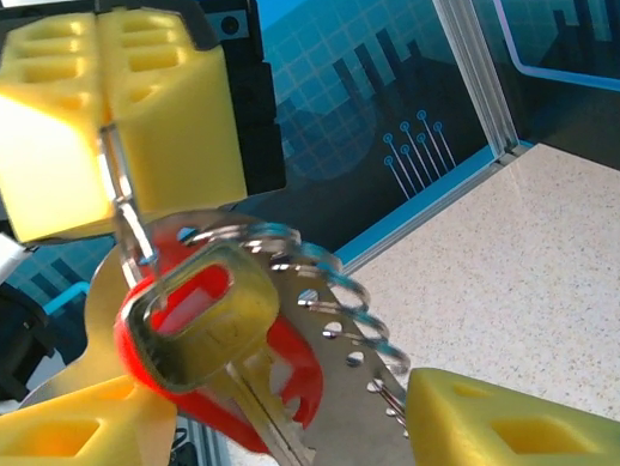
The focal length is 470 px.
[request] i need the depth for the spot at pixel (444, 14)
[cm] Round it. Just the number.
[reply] 76
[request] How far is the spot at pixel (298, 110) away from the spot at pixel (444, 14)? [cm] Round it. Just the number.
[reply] 28
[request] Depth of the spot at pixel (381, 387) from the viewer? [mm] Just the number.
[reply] 98
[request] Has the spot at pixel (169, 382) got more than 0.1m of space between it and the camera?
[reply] No
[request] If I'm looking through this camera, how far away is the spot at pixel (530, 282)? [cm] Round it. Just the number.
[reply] 64
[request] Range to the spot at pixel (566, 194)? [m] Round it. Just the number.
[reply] 0.72
